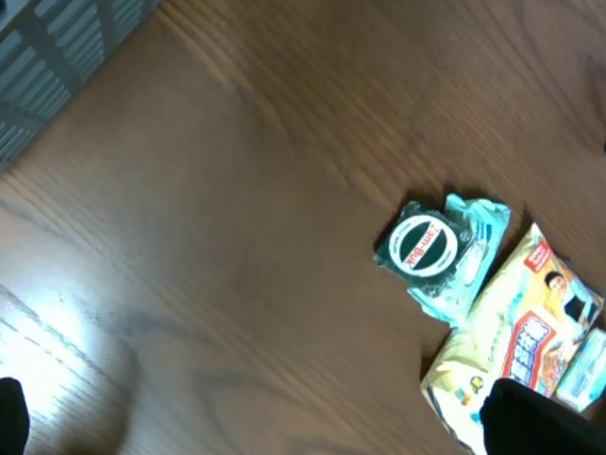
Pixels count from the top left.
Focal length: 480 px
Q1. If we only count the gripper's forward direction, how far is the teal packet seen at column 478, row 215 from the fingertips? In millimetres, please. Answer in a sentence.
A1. To be level with the teal packet seen at column 478, row 215, the gripper must still advance 317 mm.

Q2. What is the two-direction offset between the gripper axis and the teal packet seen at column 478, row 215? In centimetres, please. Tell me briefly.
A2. Go 20.3 cm right and 9.3 cm down.

